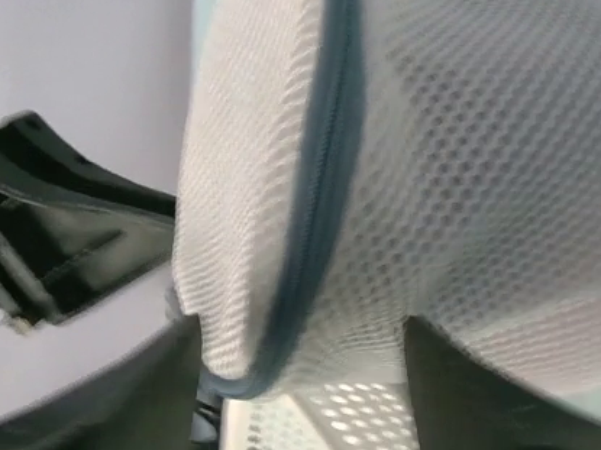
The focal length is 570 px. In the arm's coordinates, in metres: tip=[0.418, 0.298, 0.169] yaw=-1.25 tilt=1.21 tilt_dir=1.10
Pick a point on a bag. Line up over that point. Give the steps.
Bag: at (490, 149)
Going straight down, the gripper lands at: (294, 314)
Error right in the image ≈ 0.031 m
Error up in the image ≈ 0.042 m
Image right, in the arm's axes = (cos(yaw), sin(yaw)) = (cos(-1.25), sin(-1.25)) = (0.315, -0.949)
Image up, in the arm's axes = (-sin(yaw), cos(yaw)) = (0.949, 0.315)
Move = error right × image right + error up × image up = 0.031 × (0.315, -0.949) + 0.042 × (0.949, 0.315) = (0.050, -0.016) m
New position = tip + move = (0.418, 0.298) + (0.050, -0.016) = (0.468, 0.282) m
Distance to move = √(0.050² + (-0.016)²) = 0.052 m
Lined up already (within 0.02 m)? 0.052 ≥ 0.02, so no
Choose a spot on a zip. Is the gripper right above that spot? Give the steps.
Zip: at (332, 138)
Going straight down, the gripper lands at: (294, 314)
Error right in the image ≈ 0.026 m
Error up in the image ≈ 0.045 m
Image right, in the arm's axes = (cos(yaw), sin(yaw)) = (cos(-1.25), sin(-1.25)) = (0.315, -0.949)
Image up, in the arm's axes = (-sin(yaw), cos(yaw)) = (0.949, 0.315)
Move = error right × image right + error up × image up = 0.026 × (0.315, -0.949) + 0.045 × (0.949, 0.315) = (0.051, -0.010) m
New position = tip + move = (0.418, 0.298) + (0.051, -0.010) = (0.469, 0.288) m
Distance to move = √(0.051² + (-0.010)²) = 0.052 m
Lined up (within 0.02 m)? 0.052 ≥ 0.02, so no
